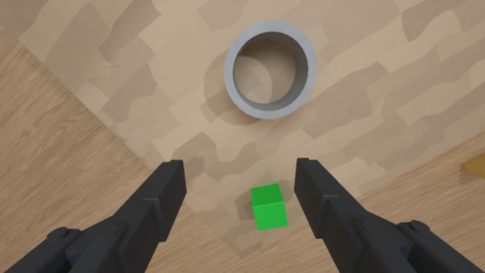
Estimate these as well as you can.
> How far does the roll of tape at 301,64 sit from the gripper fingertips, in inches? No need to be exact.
6 in.
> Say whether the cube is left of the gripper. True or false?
False.
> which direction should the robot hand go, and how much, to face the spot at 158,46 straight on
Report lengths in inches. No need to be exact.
Left 4 in / up 3 in.
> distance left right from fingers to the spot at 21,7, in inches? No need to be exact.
Left 10 in.
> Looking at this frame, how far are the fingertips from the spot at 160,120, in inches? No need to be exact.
7 in.
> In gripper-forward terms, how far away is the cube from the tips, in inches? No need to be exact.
4 in.
